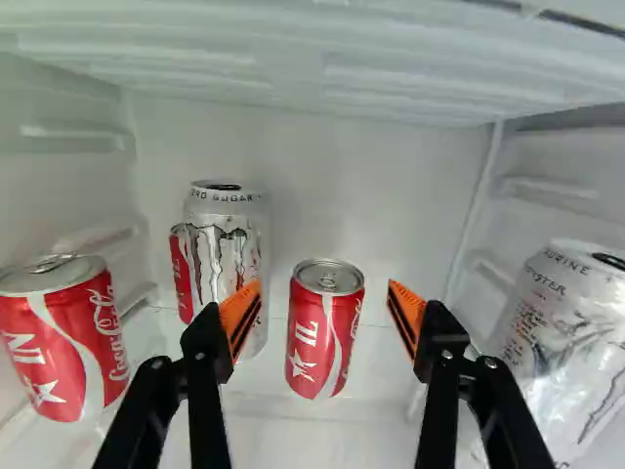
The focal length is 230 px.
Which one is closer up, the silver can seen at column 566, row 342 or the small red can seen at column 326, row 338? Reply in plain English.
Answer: Comparing how far the silver can seen at column 566, row 342 and the small red can seen at column 326, row 338 are from the camera, the nearer is the silver can.
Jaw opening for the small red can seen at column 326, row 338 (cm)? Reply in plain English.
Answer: The span of the small red can seen at column 326, row 338 from edge to edge is 5.1 centimetres.
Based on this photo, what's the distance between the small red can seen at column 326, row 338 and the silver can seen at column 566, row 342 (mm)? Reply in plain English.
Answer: In the real scene, the small red can seen at column 326, row 338 and the silver can seen at column 566, row 342 are separated by 127 millimetres, point to point.
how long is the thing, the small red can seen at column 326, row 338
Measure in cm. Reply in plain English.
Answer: In the real world, the longest dimension of the small red can seen at column 326, row 338 is about 10.2 centimetres.
